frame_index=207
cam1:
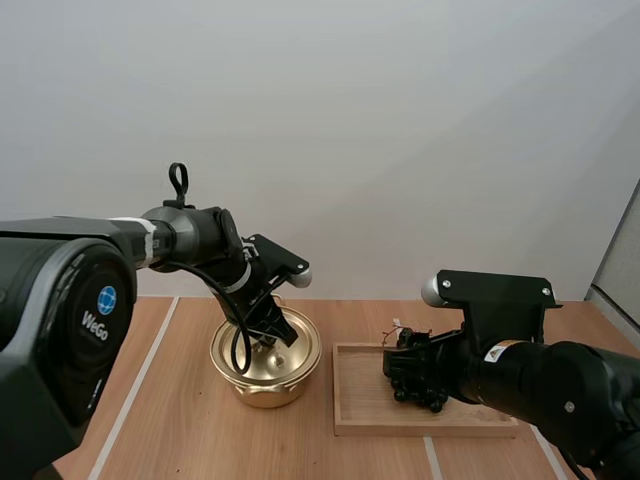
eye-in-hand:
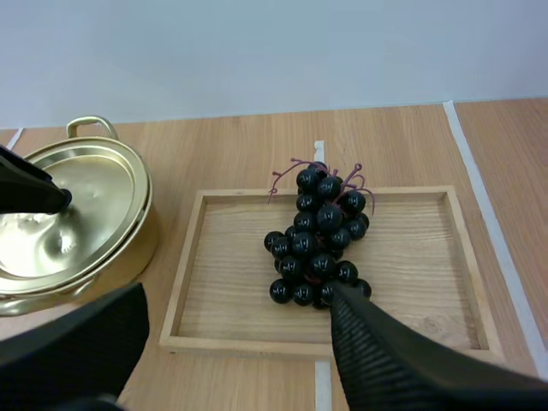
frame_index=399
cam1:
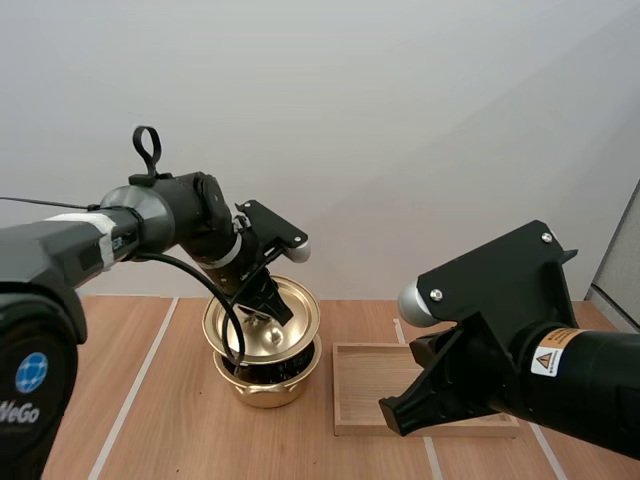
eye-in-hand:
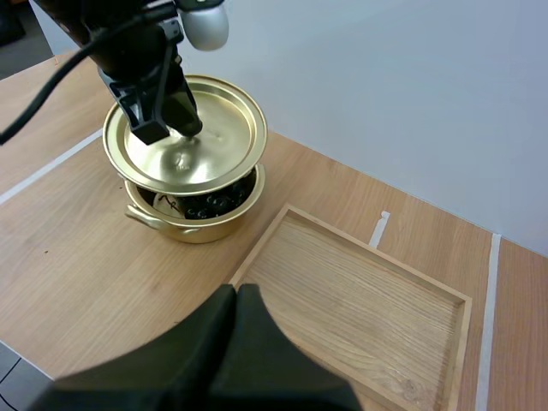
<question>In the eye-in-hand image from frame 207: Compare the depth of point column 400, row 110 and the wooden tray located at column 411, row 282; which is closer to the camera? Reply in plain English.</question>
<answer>It looks like the wooden tray located at column 411, row 282 is nearer.</answer>
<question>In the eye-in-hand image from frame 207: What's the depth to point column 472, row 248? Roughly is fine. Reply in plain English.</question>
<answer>Estimated at 28 centimeters.</answer>
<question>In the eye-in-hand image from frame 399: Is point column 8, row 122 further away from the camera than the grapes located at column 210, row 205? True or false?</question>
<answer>True</answer>
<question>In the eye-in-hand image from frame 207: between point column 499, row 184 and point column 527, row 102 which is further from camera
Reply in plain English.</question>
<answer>The farther one is point column 527, row 102.</answer>
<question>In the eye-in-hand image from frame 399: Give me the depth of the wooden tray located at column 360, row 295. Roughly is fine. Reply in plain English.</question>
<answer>It's roughly 40 centimeters from the lens.</answer>
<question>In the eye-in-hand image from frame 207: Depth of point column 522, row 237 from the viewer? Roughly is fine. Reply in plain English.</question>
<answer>Maybe 30 centimeters.</answer>
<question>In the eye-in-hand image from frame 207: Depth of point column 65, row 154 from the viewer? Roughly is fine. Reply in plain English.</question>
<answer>34 centimeters from the camera.</answer>
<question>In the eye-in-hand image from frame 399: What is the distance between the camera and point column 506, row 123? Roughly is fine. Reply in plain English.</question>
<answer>About 39 centimeters.</answer>
